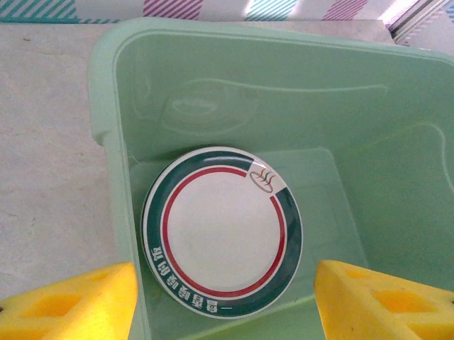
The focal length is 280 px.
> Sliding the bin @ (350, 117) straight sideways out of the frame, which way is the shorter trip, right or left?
right
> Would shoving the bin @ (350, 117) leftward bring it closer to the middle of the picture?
yes
